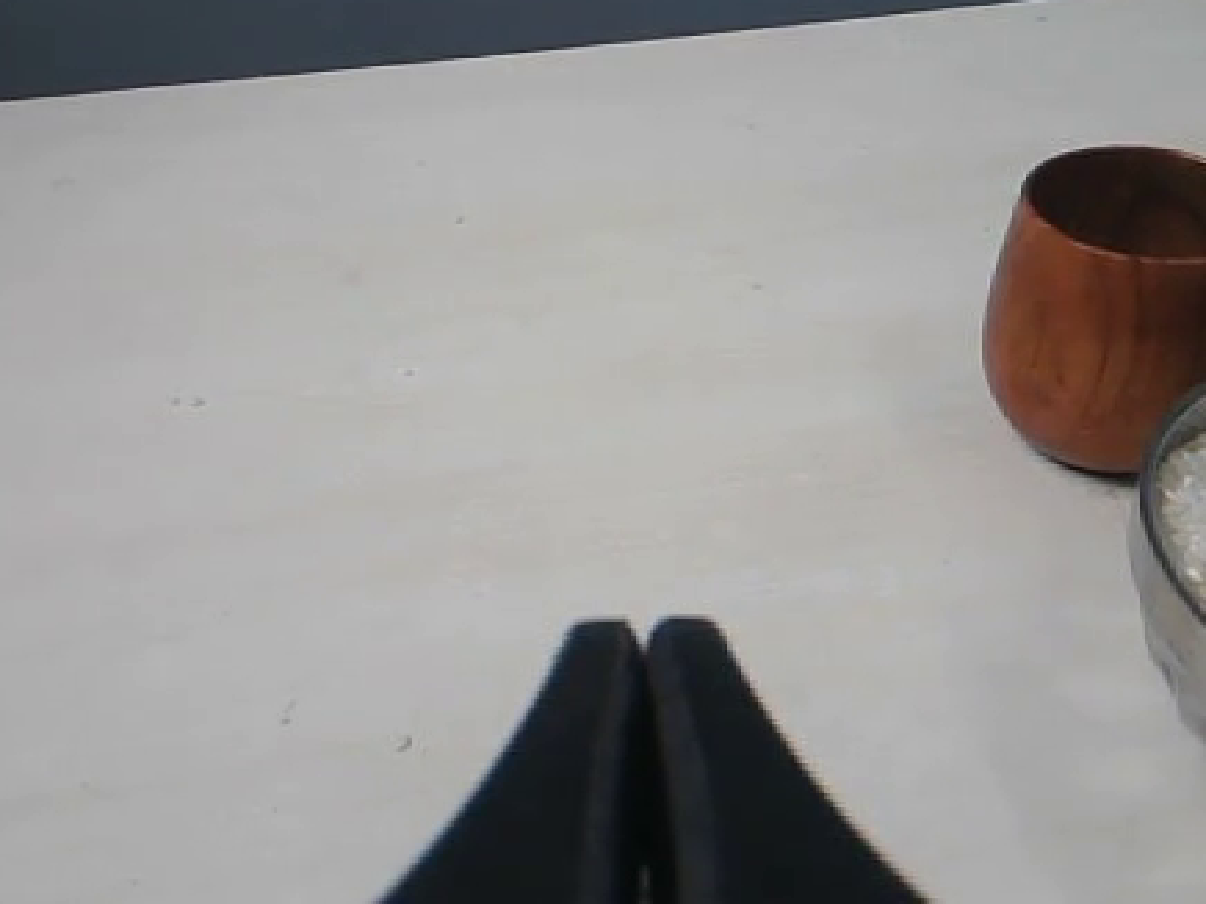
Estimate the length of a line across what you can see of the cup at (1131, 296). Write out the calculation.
Real size: about 9.7 cm
Edge pixels: (1096, 474), (1161, 149)
Size in pixels = sqrt((1161 - 1096)^2 + (474 - 149)^2) = 331 px
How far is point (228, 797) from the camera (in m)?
0.318
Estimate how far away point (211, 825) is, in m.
0.312
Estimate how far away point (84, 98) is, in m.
0.648
